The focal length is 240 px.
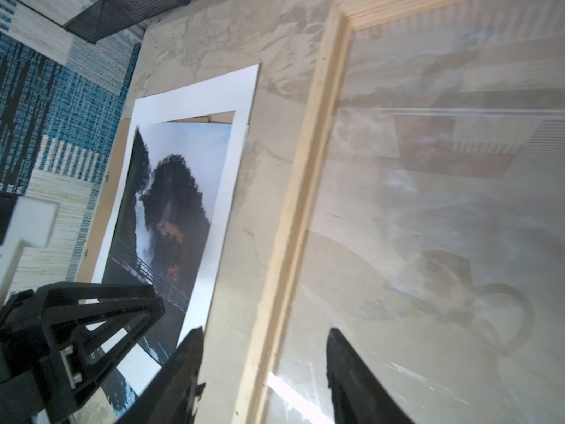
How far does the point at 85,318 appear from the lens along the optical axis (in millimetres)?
159

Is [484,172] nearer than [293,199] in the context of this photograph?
Yes

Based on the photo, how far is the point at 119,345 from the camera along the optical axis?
17.9 centimetres

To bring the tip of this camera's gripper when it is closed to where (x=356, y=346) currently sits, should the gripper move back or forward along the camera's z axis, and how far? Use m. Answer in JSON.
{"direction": "forward", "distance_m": 0.084}

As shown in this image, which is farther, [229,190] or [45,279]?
[45,279]

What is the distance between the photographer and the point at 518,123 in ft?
0.50

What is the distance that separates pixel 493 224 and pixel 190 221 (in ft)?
0.93

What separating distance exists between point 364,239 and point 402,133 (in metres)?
0.08

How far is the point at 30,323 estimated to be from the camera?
140 mm

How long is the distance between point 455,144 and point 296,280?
14.9cm

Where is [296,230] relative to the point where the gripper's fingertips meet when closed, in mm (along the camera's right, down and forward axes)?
(20, -34, 114)

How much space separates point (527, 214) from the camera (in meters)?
0.14

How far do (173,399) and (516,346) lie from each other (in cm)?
17.4

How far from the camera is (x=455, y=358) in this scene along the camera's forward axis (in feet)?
0.49

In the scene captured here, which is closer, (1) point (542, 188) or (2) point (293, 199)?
(1) point (542, 188)

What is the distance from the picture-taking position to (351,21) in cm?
22.3

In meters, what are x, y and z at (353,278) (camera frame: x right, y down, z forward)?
(0.054, 0.048, 0.187)

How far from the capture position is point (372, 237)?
185 mm

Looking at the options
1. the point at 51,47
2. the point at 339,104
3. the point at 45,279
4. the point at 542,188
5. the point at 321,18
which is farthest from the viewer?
the point at 45,279

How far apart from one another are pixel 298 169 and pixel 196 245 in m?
0.16

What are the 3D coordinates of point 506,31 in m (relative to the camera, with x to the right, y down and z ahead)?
(0.144, -0.109, 0.164)

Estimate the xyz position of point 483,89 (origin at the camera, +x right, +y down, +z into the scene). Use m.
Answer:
(0.130, -0.075, 0.165)

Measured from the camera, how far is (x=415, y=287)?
16.6 cm

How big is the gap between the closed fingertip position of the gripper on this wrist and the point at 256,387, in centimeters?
13.7

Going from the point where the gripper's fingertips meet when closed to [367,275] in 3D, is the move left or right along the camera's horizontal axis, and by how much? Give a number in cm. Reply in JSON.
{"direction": "right", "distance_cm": 7.1}

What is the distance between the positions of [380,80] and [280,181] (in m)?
0.12

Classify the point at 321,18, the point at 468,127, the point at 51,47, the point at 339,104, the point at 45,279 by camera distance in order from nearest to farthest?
the point at 468,127 → the point at 339,104 → the point at 321,18 → the point at 51,47 → the point at 45,279
